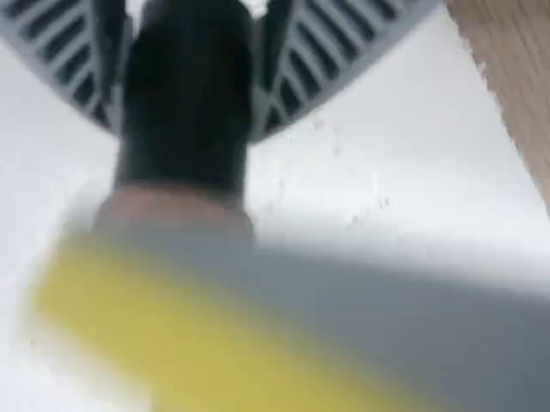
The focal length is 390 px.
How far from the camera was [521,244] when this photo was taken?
262mm

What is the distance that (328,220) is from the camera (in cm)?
29.1

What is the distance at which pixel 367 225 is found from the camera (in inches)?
11.19

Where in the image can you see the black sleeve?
(185,87)

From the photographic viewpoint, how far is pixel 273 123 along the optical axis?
0.400ft
